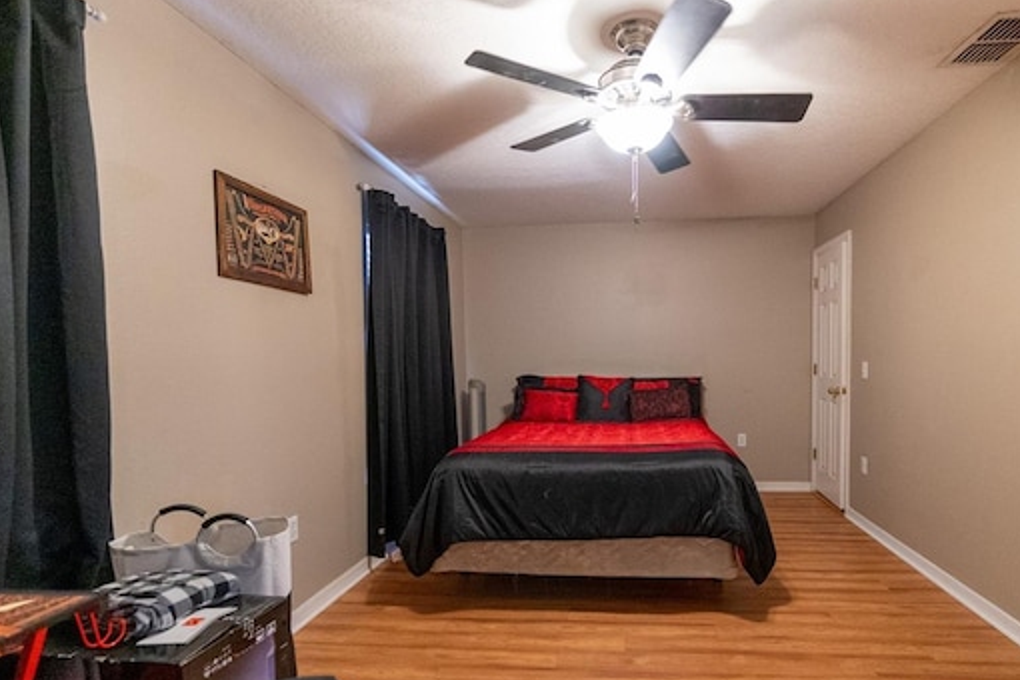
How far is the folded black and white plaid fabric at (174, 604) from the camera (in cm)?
127.3
